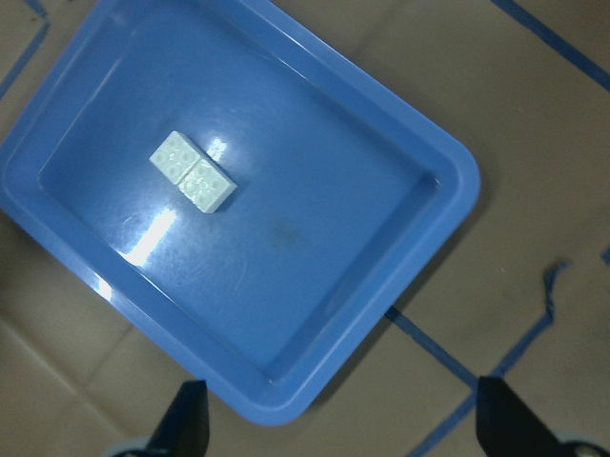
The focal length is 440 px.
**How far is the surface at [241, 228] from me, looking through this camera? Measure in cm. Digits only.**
37.1

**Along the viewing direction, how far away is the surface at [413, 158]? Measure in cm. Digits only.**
34.6

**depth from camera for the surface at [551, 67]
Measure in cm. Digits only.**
33.4

